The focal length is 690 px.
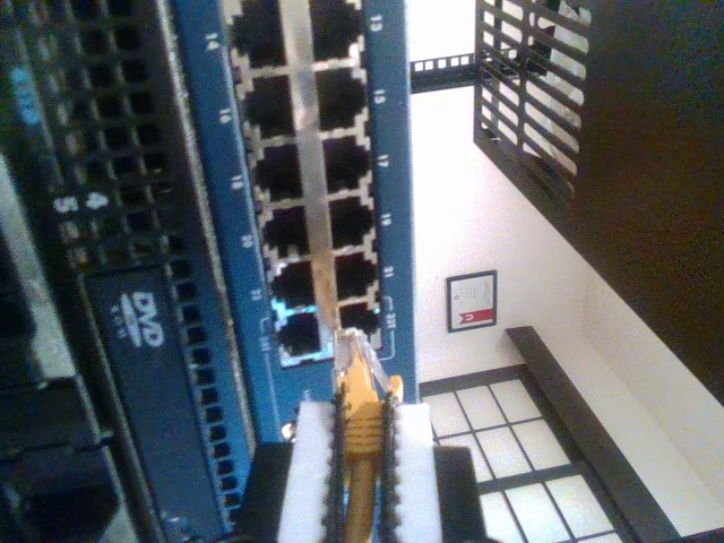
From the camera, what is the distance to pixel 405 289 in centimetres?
16.3

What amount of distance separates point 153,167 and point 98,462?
0.07 metres

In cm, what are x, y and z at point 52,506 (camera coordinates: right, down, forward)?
(-7.3, 5.5, 16.0)

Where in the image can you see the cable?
(360, 434)

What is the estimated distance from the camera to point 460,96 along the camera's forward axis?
3.23m

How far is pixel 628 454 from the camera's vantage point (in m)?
3.75

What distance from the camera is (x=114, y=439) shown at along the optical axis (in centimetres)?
15.4

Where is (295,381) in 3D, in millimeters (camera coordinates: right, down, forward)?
(-18, 28, 169)

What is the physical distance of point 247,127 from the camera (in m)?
0.14

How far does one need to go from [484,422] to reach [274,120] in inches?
166.57

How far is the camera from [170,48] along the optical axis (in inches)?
4.63

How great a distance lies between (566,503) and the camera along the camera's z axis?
3586 mm

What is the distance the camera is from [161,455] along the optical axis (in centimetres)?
15.8

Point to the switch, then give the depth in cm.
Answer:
(263, 296), 15.5 cm

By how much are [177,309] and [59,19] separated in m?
0.06

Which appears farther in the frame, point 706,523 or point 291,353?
point 706,523

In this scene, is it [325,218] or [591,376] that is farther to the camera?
[591,376]

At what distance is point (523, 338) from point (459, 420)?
0.81 m

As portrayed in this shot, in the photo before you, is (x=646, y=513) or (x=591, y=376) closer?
(x=646, y=513)
